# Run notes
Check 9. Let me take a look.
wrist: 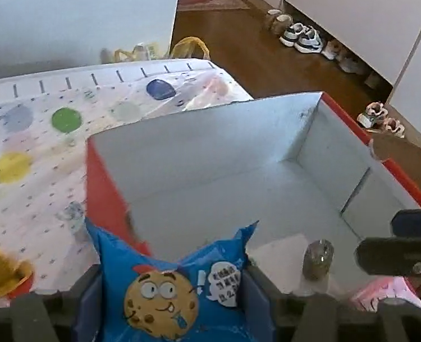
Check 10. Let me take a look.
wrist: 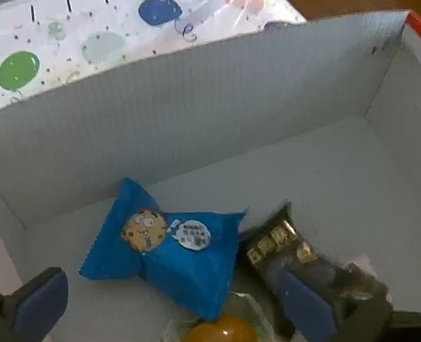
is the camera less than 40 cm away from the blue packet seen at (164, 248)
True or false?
true
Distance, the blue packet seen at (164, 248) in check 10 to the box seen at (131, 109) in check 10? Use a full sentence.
The segment joining the blue packet seen at (164, 248) in check 10 and the box seen at (131, 109) in check 10 has a length of 7.4 cm.
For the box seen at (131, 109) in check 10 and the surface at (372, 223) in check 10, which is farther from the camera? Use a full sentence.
Comparing the box seen at (131, 109) in check 10 with the surface at (372, 223) in check 10, the object at greater depth is the surface at (372, 223) in check 10.
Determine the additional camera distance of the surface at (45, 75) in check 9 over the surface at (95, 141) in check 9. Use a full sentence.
Taking the surface at (95, 141) in check 9 as the reference, the surface at (45, 75) in check 9 is farther away by 20.7 cm.
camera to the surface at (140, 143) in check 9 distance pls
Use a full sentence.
The camera sees the surface at (140, 143) in check 9 at a depth of 37.0 cm.
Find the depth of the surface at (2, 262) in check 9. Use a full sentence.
From where the picture was taken, the surface at (2, 262) in check 9 is about 31.1 cm away.
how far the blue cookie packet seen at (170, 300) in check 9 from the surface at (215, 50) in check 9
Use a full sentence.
distance from the blue cookie packet seen at (170, 300) in check 9 to the surface at (215, 50) in check 9 is roughly 215.3 cm
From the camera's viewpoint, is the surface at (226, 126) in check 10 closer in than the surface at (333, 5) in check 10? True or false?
true
